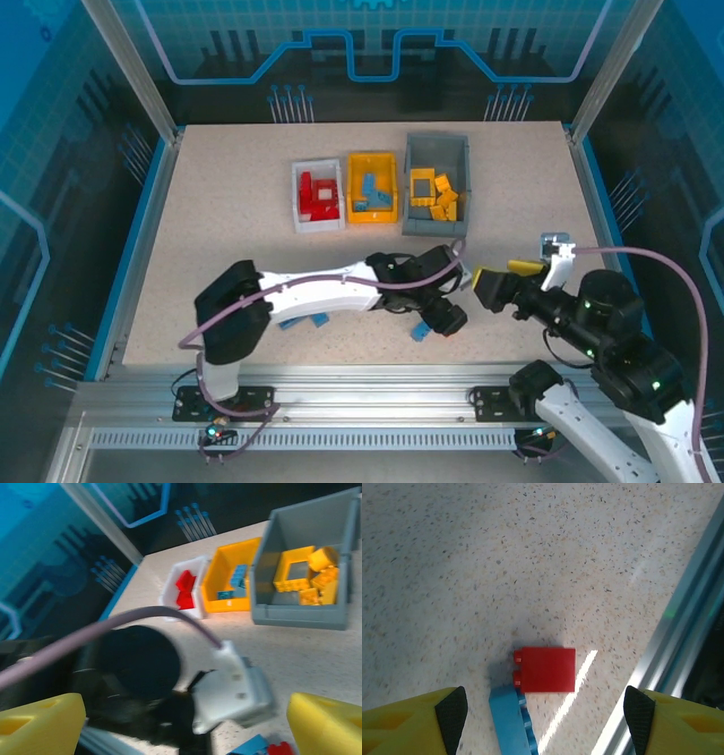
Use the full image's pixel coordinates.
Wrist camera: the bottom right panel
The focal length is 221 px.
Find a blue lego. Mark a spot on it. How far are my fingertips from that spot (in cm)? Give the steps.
Where the fingertips would meet: pixel (545, 699), depth ≈ 9.3 cm
Blue lego: pixel (512, 724), depth ≈ 14.6 cm
Ahead = object depth − fingertip depth = 14.6 − 9.3 = 5.3 cm
Right of the fingertips ≈ -2.2 cm
Down from the fingertips ≈ 3.6 cm
Distance = √(ahead² + right² + down²) = √(5.3² + (-2.2)² + 3.6²) = 6.8 cm
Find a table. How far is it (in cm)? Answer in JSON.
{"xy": [503, 551], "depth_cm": 18.7}
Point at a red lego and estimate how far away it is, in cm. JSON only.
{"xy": [545, 669], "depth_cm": 15.3}
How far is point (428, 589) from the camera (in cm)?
17.4
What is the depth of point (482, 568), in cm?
18.3
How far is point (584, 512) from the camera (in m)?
0.204
